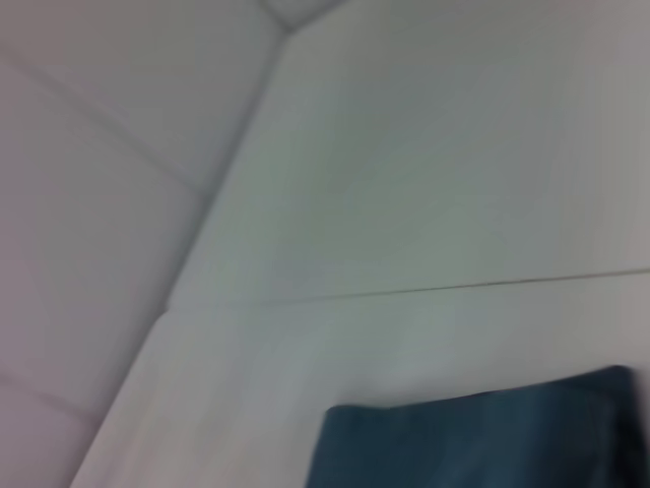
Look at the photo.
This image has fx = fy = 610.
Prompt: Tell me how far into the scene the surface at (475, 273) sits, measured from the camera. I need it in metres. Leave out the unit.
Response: 0.522

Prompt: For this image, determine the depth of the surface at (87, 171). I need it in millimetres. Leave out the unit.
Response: 889

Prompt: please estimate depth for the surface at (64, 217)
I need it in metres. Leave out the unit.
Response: 0.860

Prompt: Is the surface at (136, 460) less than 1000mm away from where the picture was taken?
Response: yes

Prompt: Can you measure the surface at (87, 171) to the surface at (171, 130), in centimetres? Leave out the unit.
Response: 15.3

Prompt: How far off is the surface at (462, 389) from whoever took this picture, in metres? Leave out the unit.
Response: 0.467

